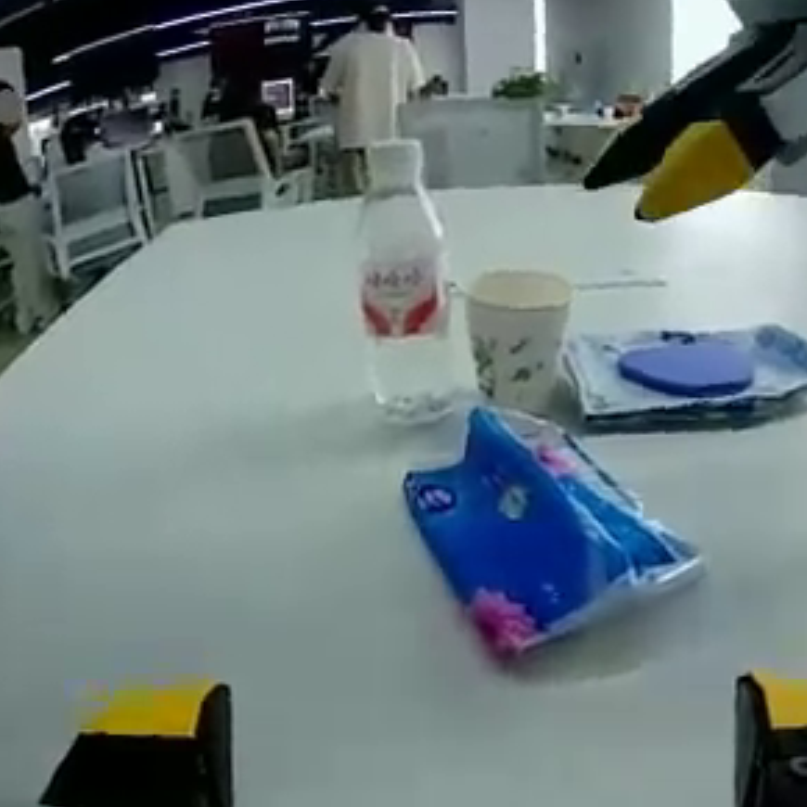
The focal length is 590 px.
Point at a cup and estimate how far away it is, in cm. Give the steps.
Pixel: (516, 310)
Edge pixels: (469, 331), (560, 346)
Span in pixels = √((560 − 469)² + (346 − 331)²) = 92 px
Physical span ≈ 5.6 cm
Distance from the camera = focal length × physical span / span in pixels = 590 × 5.6 / 92 = 35.9 cm
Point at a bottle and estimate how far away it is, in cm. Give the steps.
Pixel: (404, 315)
Edge pixels: (361, 285), (444, 277)
Span in pixels = √((444 − 361)² + (285 − 277)²) = 83 px
Physical span ≈ 4.9 cm
Distance from the camera = focal length × physical span / span in pixels = 590 × 4.9 / 83 = 34.8 cm
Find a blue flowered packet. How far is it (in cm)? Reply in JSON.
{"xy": [541, 546], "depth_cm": 26.4}
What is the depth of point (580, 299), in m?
0.564
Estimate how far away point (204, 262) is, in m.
0.757
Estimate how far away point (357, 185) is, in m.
2.700
